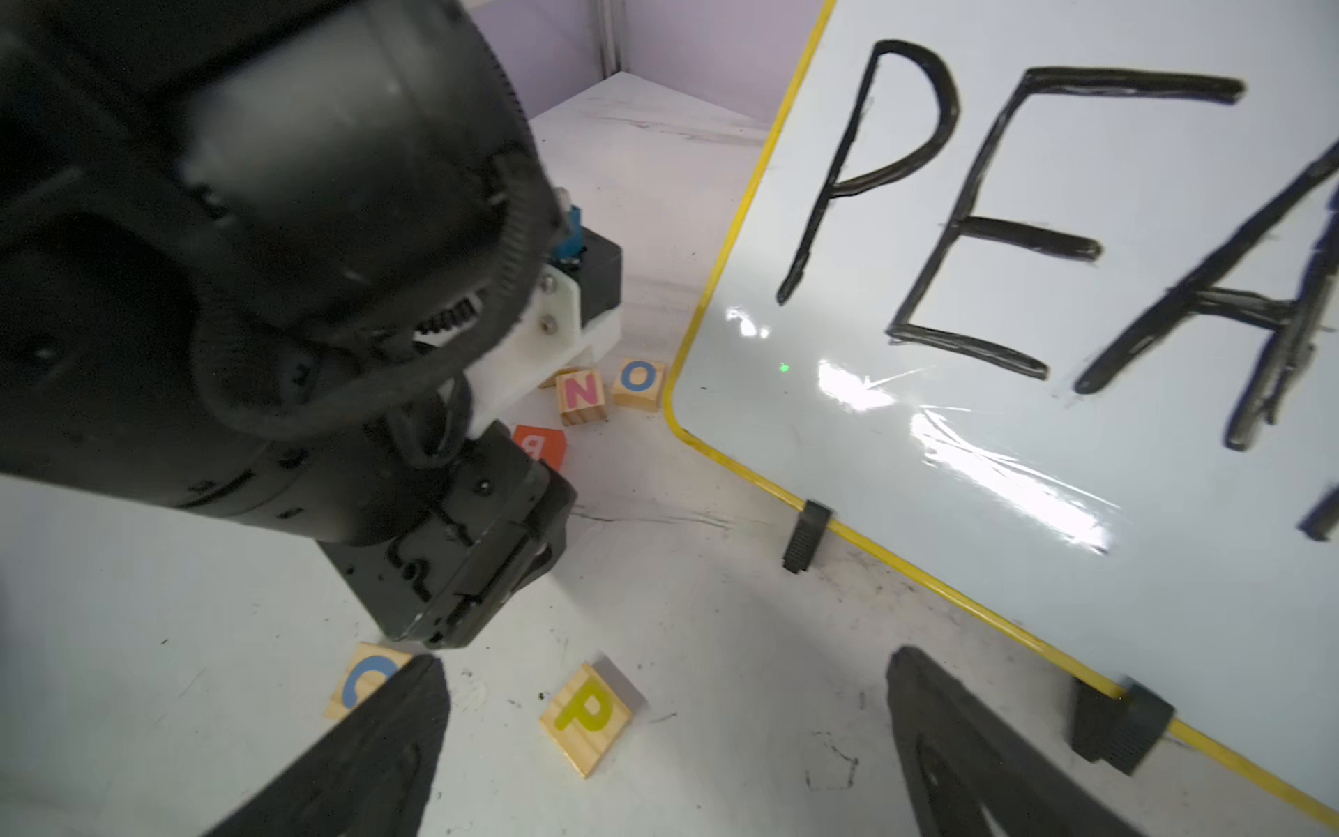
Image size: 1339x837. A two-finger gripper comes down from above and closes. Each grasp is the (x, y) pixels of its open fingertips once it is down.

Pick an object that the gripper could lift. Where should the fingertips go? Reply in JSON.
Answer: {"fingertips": [[552, 674], [630, 769]]}

